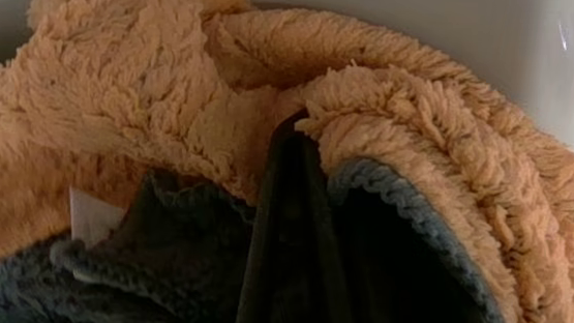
Pixel <182, 215> from pixel <321, 59>, distance, in mm? Tell me briefly.
Answer: It's about 44 mm.
From the camera, how far is pixel <67, 219>, in mm? Tell me briefly.
Answer: 144 mm, roughly.
I need the actual distance from pixel <42, 212> to pixel <67, 219>, not the on-screen one. (Unit: mm) Tell me briefly.
Answer: ~6 mm
Depth-wise, which is further back, pixel <561, 13> or pixel <182, 215>? Tell me briefly.
Answer: That would be pixel <561, 13>.
In this image, which is closer: pixel <562, 19> or pixel <42, 212>? Tell me briefly.
Answer: Pixel <42, 212> is closer.
how far away is pixel <137, 192> from the camera in this shot
(Unit: mm) Tell me briefly.
Answer: It's roughly 139 mm from the lens.
How far does the camera sit from pixel <321, 59>, in mm? Tell me briefly.
Answer: Looks like 140 mm.
